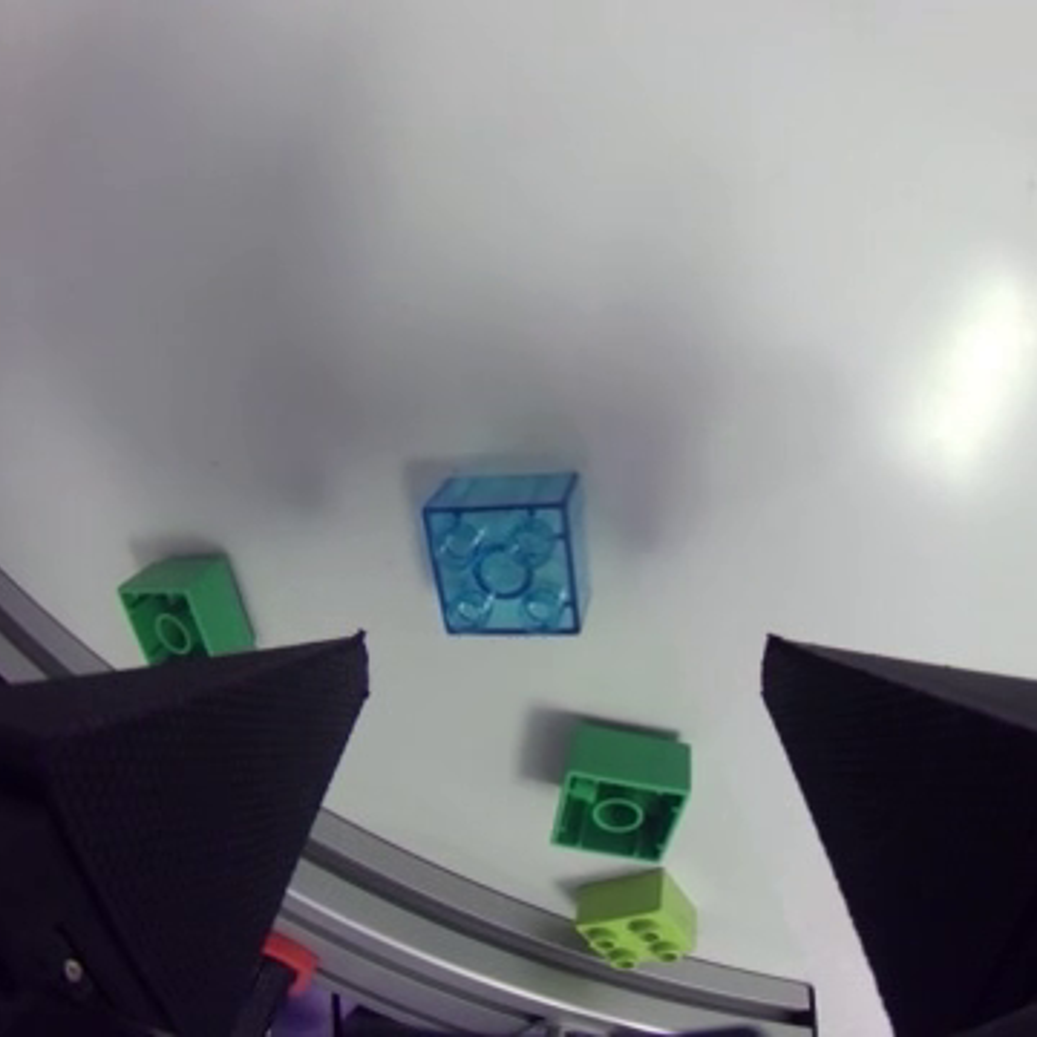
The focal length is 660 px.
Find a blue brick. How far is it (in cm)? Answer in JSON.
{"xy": [514, 554], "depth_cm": 13.7}
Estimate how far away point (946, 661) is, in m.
0.152
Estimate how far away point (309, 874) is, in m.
0.178
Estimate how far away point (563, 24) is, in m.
0.114
